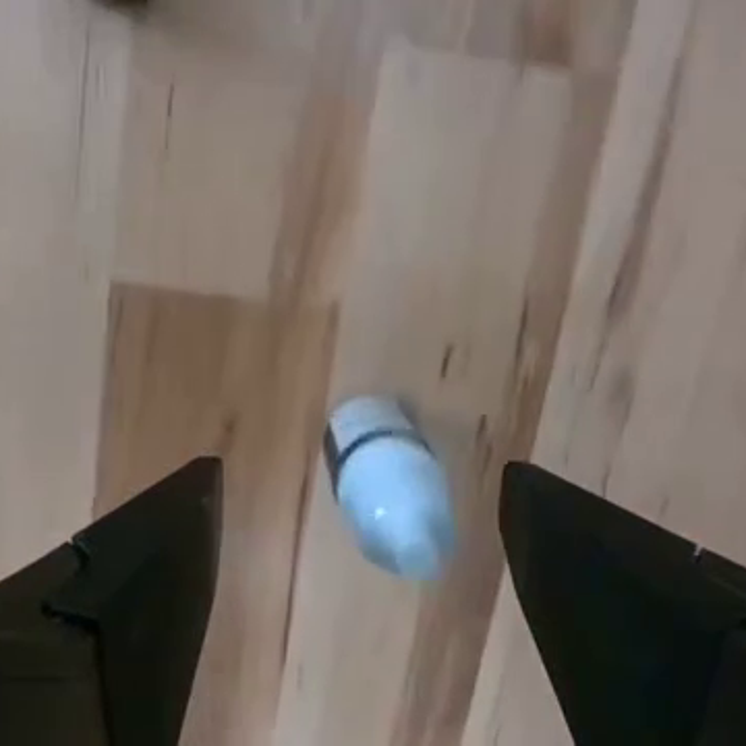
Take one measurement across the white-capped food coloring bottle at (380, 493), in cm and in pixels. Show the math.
Actual size ≈ 1.8 cm
Edges: (342, 510), (443, 466)
Size in the image = √((443 - 342)² + (510 - 466)²) = 110 px
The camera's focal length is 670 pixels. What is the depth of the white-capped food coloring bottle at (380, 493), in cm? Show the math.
Depth = focal length · actual size / size in the image = 670 · 1.8 / 110 = 11.0 cm
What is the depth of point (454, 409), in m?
0.136
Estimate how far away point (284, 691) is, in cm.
15.0
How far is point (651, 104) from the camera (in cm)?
12.3
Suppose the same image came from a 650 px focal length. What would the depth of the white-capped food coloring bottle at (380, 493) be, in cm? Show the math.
Depth = focal length · actual size / size in the image = 650 · 1.8 / 110 = 10.6 cm
